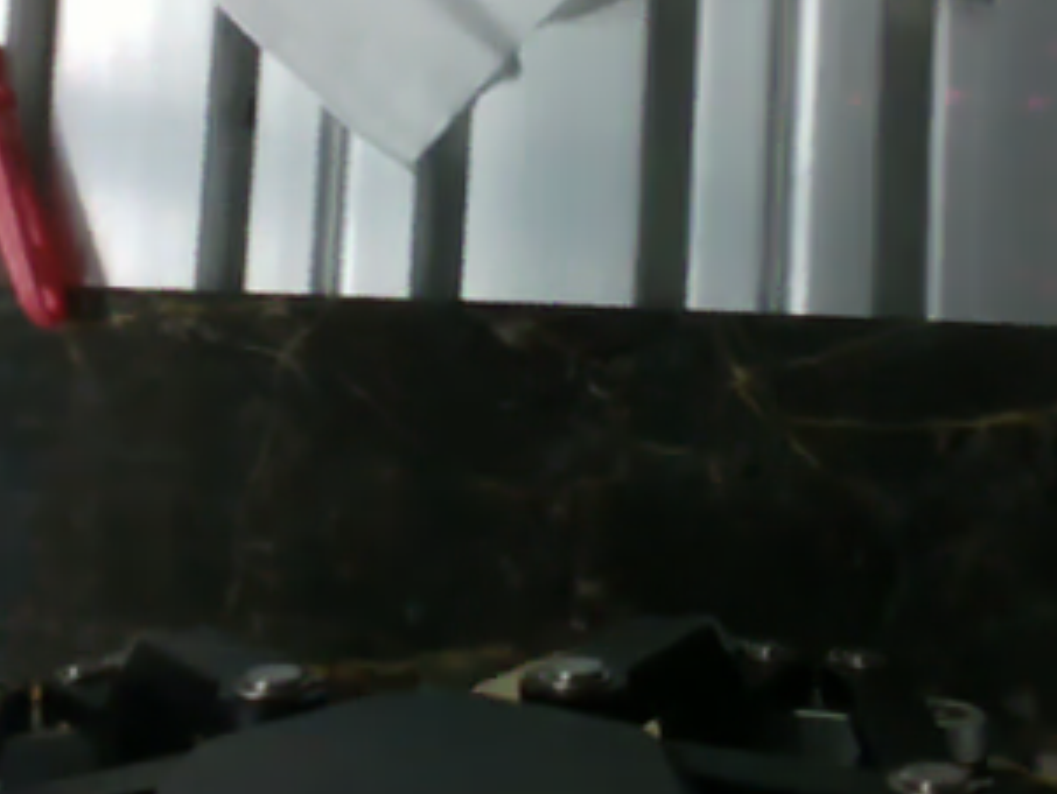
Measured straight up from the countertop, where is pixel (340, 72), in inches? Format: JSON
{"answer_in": 0}
